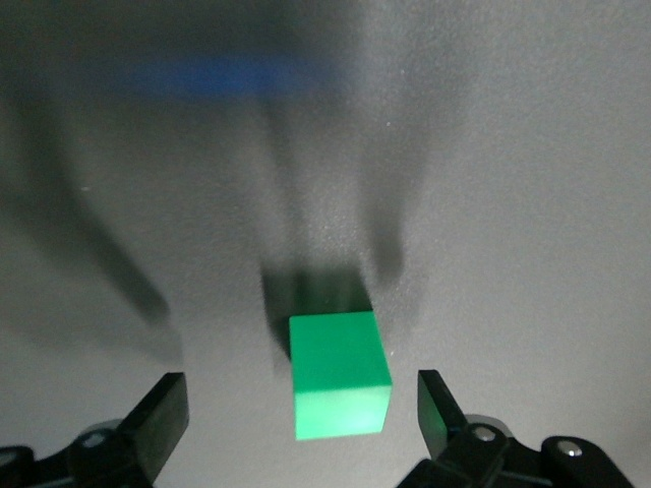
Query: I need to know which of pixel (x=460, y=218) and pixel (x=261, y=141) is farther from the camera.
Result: pixel (x=460, y=218)
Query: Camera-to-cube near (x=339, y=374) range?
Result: 13.9 centimetres
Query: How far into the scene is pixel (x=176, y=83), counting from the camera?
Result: 10.0 centimetres
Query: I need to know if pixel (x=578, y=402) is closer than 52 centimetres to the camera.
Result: yes
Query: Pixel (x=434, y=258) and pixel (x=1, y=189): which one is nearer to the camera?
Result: pixel (x=1, y=189)
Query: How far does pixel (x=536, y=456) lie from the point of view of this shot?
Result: 10.2 centimetres
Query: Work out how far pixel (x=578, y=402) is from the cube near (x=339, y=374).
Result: 18.2 centimetres
